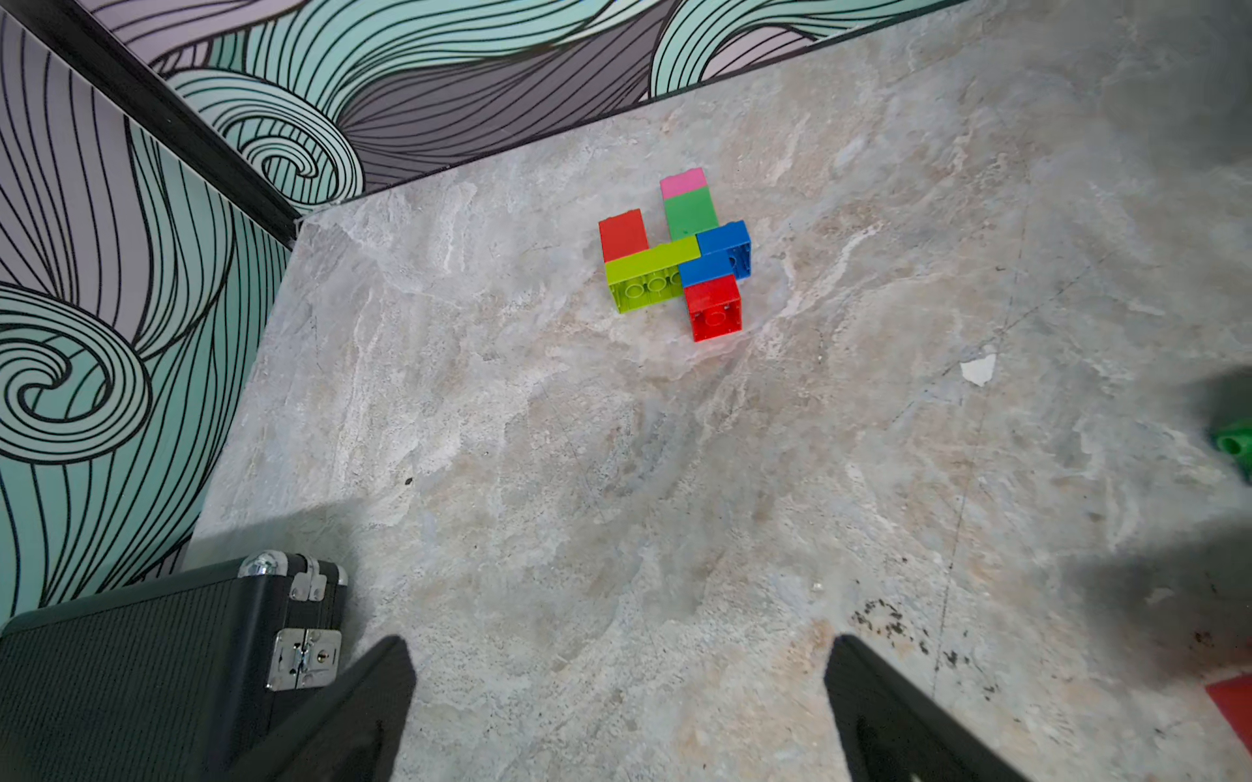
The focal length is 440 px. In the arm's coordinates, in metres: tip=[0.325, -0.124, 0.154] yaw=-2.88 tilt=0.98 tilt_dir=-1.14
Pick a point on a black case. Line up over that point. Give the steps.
Black case: at (135, 676)
Spot straight below the gripper: (693, 648)
Error right in the image: about -0.284 m
Error up in the image: about -0.010 m
Image right, in the arm's axes = (cos(yaw), sin(yaw)) = (cos(-2.88), sin(-2.88)) = (-0.966, -0.259)
Image up, in the arm's axes = (-sin(yaw), cos(yaw)) = (0.259, -0.966)
Move = error right * image right + error up * image up = -0.284 * (-0.966, -0.259) + (-0.010) * (0.259, -0.966) = (0.272, 0.083) m
Goal = tip + move = (0.325, -0.124) + (0.272, 0.083) = (0.597, -0.041) m
Distance to move = sqrt(0.272^2 + 0.083^2) = 0.284 m
Lined up to begin with (within 0.02 m)? 0.284 >= 0.02, so no
